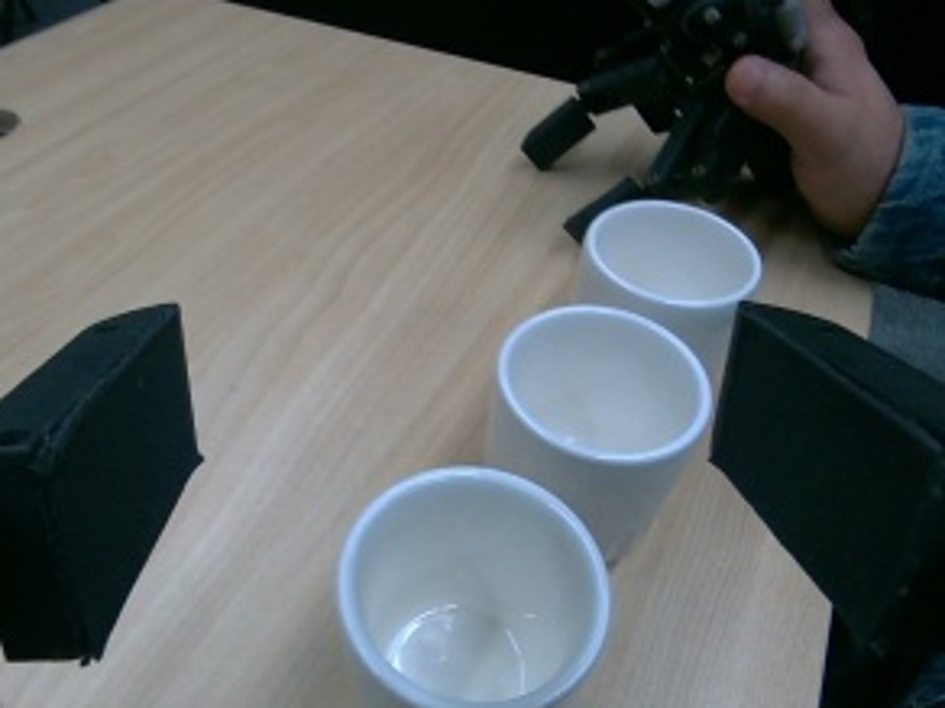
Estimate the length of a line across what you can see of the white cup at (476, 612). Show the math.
Actual size ≈ 6.1 cm
Edge pixels: (341, 612), (606, 612)
Apparent size = 606 - 341 = 265 px
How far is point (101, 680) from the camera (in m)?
0.213
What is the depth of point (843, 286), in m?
0.352
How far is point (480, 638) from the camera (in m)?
0.218
